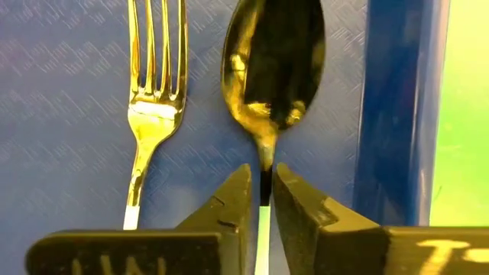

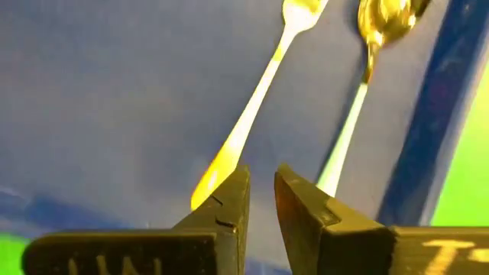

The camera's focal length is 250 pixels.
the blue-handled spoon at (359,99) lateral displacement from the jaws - 7cm to the right.
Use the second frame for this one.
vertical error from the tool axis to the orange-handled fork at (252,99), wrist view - 2cm up.
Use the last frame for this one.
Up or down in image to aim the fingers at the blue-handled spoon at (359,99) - Up.
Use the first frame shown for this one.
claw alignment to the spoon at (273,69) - 0cm to the right and 5cm up.
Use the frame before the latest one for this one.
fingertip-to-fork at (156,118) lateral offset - 5cm to the left.
